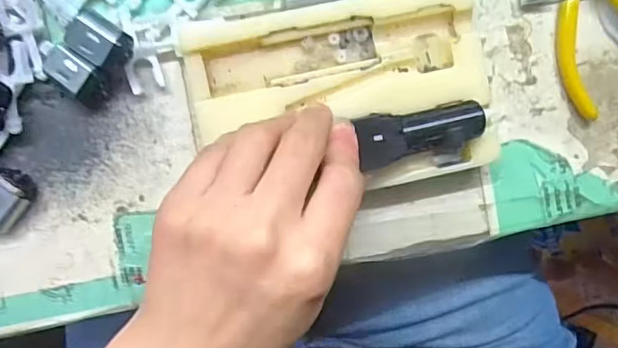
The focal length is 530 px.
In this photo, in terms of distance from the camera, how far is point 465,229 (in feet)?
0.916

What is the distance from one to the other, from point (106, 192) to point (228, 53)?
0.296 ft

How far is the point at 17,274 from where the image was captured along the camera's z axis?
0.828 feet

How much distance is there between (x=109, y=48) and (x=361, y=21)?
0.114 meters

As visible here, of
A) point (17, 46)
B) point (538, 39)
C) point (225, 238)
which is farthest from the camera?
point (538, 39)

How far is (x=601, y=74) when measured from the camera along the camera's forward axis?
0.923ft

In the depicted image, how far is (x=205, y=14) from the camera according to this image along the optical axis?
251 millimetres

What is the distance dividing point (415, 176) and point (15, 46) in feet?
0.638

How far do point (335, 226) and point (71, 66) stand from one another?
0.461ft

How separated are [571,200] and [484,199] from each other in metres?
0.048

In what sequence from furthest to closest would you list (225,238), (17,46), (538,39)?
(538,39) → (17,46) → (225,238)

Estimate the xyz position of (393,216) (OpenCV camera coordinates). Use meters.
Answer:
(0.043, 0.021, 0.270)

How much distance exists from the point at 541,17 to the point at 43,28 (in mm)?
247

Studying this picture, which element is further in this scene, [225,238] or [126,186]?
[126,186]

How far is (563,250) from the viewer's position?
716 millimetres

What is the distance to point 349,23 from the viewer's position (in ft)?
0.798

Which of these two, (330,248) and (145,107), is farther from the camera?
(145,107)

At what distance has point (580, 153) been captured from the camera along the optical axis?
28.2cm

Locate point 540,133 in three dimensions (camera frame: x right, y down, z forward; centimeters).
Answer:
(12.1, -2.1, 27.7)

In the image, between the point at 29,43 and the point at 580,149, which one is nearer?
the point at 29,43

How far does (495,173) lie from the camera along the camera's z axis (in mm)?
277

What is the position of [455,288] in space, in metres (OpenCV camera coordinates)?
(0.094, 0.074, 0.343)

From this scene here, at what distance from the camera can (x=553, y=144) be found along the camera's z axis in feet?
0.918
